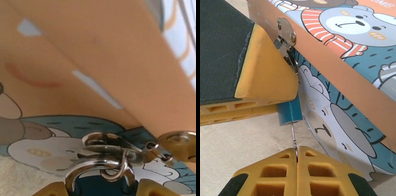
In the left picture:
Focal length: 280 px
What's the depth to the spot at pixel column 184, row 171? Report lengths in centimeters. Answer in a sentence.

It's about 10.5 centimetres away.

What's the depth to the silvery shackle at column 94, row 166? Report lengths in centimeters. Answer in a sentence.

It's about 7.6 centimetres away.

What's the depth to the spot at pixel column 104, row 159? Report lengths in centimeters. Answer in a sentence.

It's about 7.5 centimetres away.

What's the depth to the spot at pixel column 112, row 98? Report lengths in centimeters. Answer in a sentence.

It's about 5.3 centimetres away.

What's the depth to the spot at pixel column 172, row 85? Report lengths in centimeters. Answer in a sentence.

It's about 4.6 centimetres away.

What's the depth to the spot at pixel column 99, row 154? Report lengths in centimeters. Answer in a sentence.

It's about 7.7 centimetres away.

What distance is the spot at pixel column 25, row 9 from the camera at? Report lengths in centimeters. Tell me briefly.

Roughly 3.6 centimetres from the viewpoint.

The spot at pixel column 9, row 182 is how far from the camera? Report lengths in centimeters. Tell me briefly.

Roughly 14.8 centimetres from the viewpoint.

